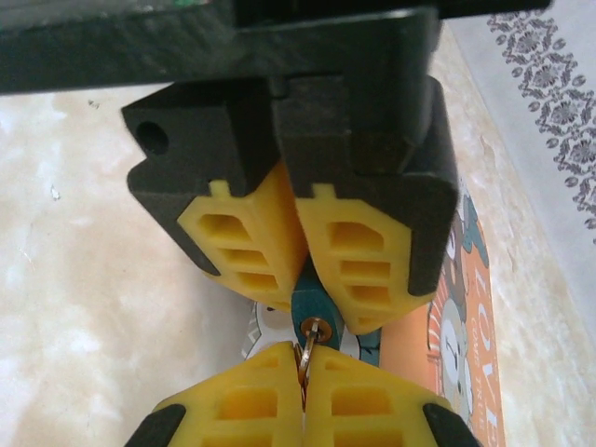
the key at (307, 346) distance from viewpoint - 0.09 m
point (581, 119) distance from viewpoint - 0.47 m
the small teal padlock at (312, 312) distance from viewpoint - 0.09 m
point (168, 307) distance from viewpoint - 0.18 m
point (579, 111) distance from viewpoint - 0.48 m
